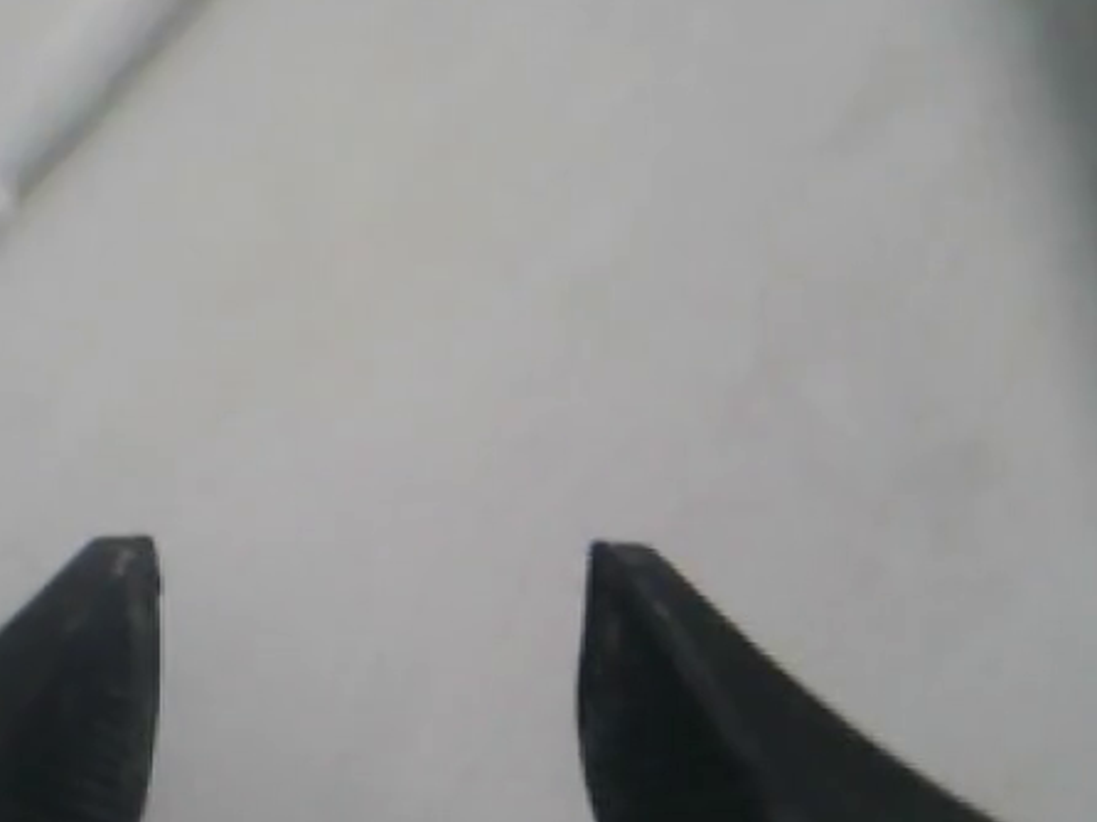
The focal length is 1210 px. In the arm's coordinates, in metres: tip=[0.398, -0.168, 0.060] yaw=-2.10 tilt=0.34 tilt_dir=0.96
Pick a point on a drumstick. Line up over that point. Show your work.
Drumstick: pixel (114, 3)
Where the gripper would land: (550, 351)
Gap right in the image ≈ -0.076 m
Gap up in the image ≈ 0.051 m
Image right, in the arm's axes = (cos(yaw), sin(yaw)) = (cos(-2.10), sin(-2.10)) = (-0.505, -0.863)
Image up, in the arm's axes = (-sin(yaw), cos(yaw)) = (0.863, -0.505)
Move = gap right · image right + gap up · image up = -0.076 · (-0.505, -0.863) + 0.051 · (0.863, -0.505) = (0.082, 0.040) m
New position = tip + move = (0.398, -0.168) + (0.082, 0.040) = (0.480, -0.128) m
Distance to move = √(0.082² + 0.040²) = 0.091 m
Lined up already (within 0.02 m)? 0.091 ≥ 0.02, so no
